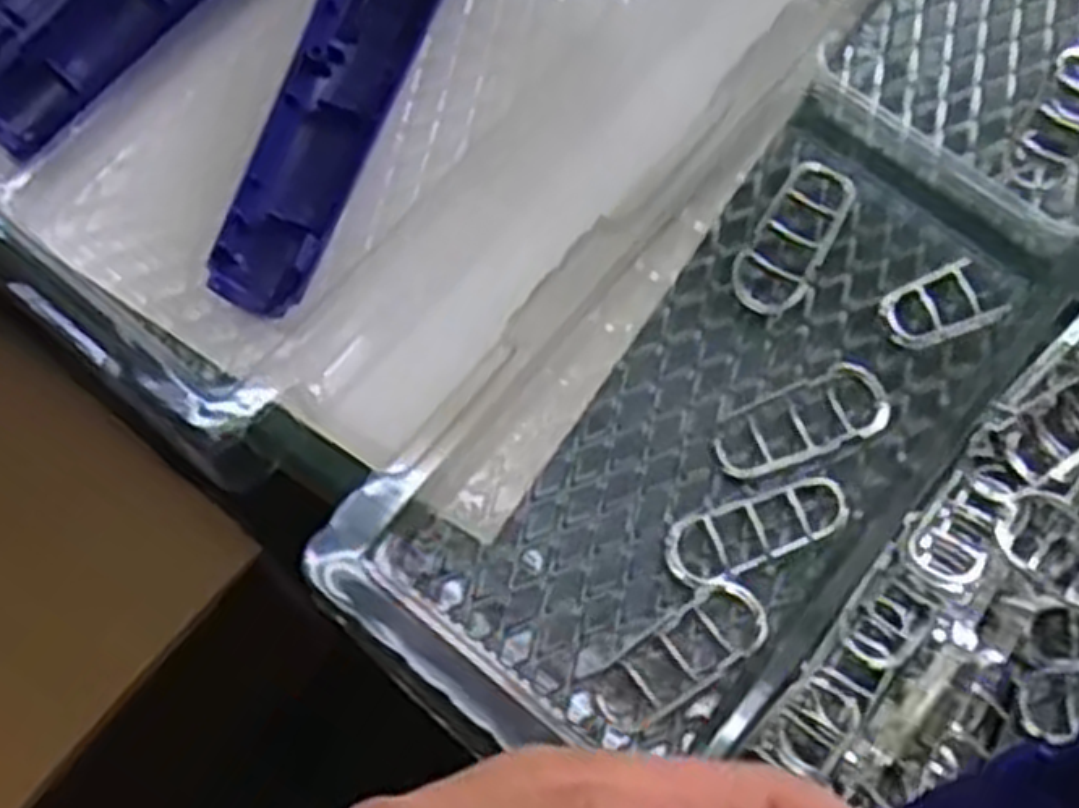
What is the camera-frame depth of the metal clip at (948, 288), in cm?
36.6
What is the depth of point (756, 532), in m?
0.342
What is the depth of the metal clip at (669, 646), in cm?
33.4
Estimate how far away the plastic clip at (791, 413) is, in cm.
35.6
